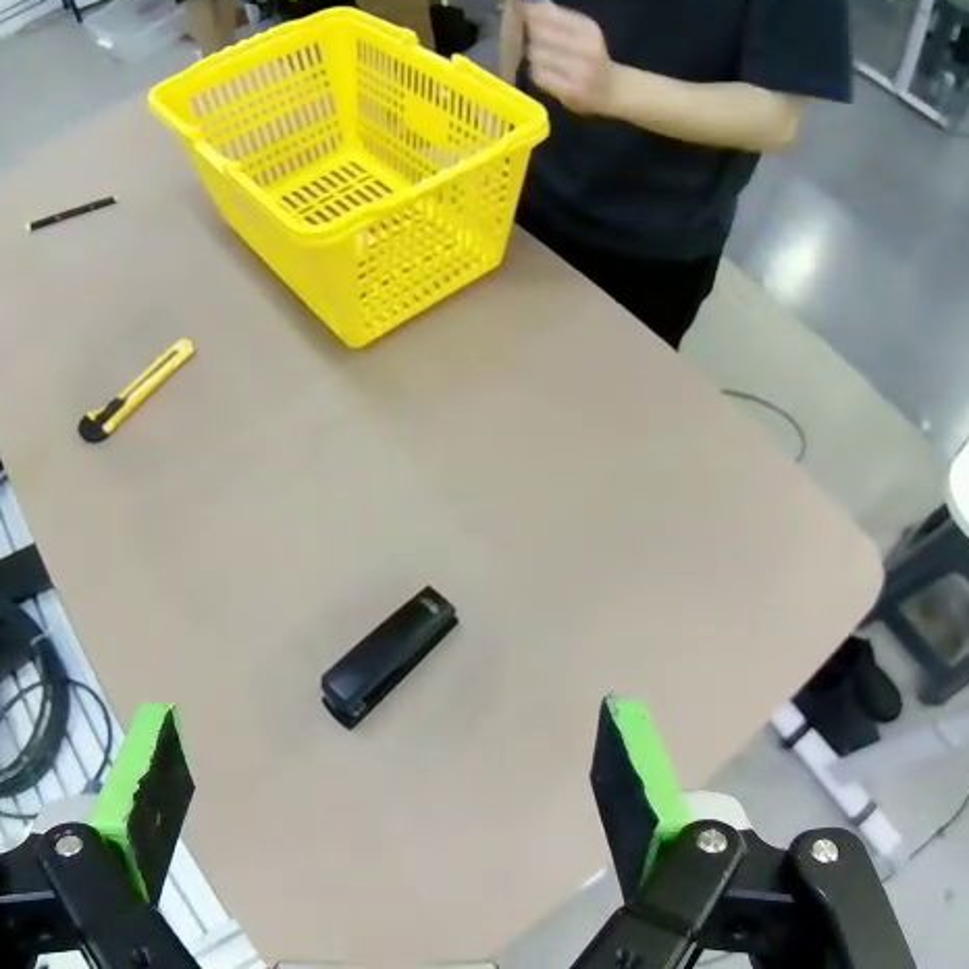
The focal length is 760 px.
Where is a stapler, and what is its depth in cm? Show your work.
Position in the image: (387, 653)
Edge pixels: (328, 711), (441, 597)
Span in the image = √((441 - 328)² + (711 - 597)²) = 161 px
True span ≈ 11.6 cm
Depth = focal length × true span / span in the image = 760 × 11.6 / 161 = 54.8 cm
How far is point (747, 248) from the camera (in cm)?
194.1
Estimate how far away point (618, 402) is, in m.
0.660
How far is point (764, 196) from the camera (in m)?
2.043
